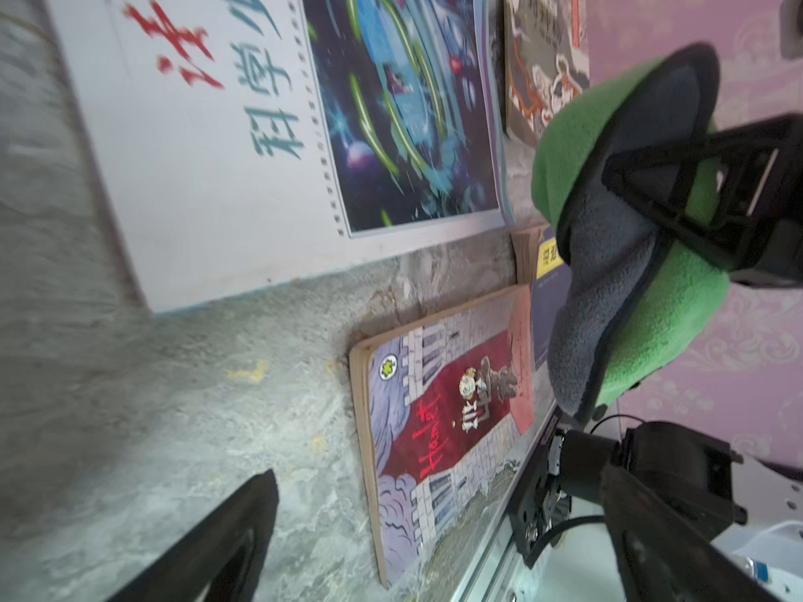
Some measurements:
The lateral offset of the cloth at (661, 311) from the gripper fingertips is 12 cm right.
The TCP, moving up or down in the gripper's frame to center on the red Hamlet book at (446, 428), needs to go 9 cm down.
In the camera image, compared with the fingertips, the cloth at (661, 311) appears higher.
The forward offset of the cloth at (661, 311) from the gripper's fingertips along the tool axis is 10 cm.
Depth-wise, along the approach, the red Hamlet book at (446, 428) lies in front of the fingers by 10 cm.
